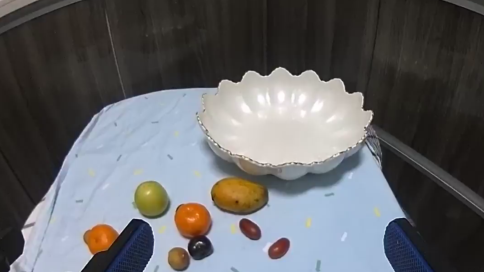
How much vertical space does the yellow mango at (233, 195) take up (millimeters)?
~29 mm
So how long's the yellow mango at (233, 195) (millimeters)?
~75 mm
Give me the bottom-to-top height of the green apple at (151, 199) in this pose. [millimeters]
~36 mm
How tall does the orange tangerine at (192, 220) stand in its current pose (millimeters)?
~30 mm
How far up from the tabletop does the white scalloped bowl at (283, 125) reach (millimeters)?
~63 mm
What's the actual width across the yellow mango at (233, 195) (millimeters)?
~47 mm
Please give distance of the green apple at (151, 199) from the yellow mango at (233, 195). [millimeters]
~111 mm
